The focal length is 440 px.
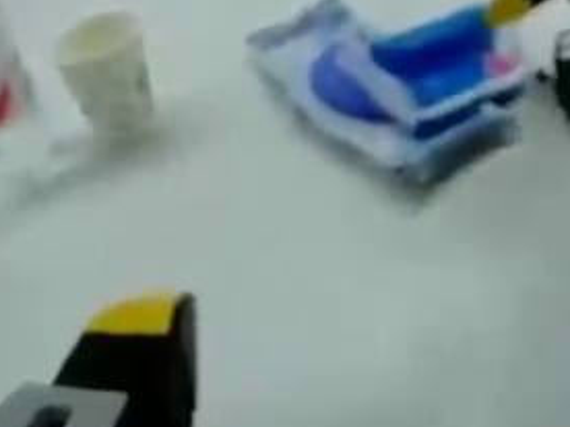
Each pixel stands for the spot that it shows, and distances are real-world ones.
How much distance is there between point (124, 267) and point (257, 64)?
207 mm

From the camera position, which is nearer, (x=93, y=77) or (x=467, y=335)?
(x=467, y=335)

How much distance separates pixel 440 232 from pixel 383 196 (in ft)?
0.138

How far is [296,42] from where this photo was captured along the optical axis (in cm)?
36.3

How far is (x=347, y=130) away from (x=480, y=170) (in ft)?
0.301

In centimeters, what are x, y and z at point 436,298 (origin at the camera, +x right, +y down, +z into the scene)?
(7.6, 4.6, 21.8)

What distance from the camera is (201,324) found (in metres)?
0.226

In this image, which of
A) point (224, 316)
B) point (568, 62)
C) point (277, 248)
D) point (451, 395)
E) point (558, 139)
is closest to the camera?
point (451, 395)

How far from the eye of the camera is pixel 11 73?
9.23 inches

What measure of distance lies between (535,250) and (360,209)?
107mm

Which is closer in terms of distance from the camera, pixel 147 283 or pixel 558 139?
pixel 147 283

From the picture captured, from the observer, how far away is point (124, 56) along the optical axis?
0.263 metres

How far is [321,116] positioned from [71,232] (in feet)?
0.624

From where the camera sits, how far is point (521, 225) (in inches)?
9.25

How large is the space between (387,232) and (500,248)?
0.066 m

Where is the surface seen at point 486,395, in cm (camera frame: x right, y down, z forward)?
(8.8, 9.1, 18.2)

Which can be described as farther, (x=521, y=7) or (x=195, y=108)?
(x=195, y=108)

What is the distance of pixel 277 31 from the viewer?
0.365 meters

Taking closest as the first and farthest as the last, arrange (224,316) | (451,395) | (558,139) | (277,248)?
(451,395)
(224,316)
(277,248)
(558,139)

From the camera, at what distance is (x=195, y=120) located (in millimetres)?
324

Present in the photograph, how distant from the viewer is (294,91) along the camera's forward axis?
31.6cm

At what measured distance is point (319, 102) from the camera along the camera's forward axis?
0.304 meters

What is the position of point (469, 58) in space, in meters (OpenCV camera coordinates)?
(0.141, -0.117, 0.301)
